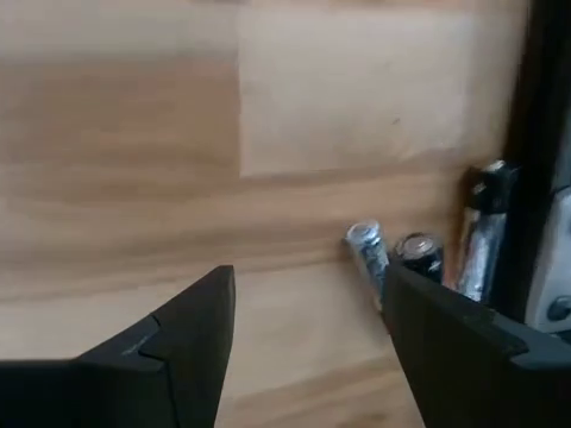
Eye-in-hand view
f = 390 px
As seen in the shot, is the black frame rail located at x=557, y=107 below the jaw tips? no
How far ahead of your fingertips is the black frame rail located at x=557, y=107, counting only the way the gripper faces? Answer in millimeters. 24 mm
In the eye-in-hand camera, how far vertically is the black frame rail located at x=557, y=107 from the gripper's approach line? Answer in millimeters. 45 mm up
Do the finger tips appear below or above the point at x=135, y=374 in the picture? above
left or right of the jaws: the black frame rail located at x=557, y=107 right
